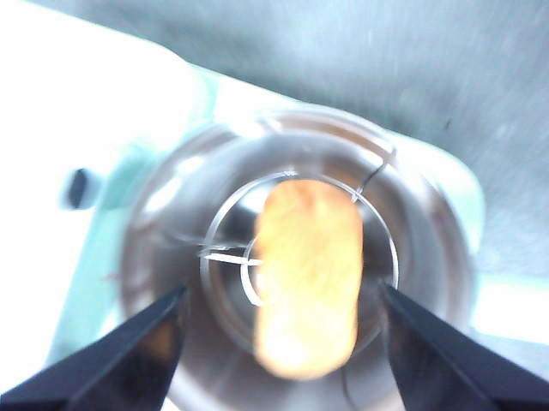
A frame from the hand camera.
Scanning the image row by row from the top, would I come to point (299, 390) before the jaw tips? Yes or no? No.
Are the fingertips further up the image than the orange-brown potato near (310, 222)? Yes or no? No.
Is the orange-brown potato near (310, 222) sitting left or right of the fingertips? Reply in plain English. Aligning the TCP with the orange-brown potato near (310, 222) requires a shift to the right.
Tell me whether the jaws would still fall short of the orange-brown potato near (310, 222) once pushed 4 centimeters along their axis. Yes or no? yes
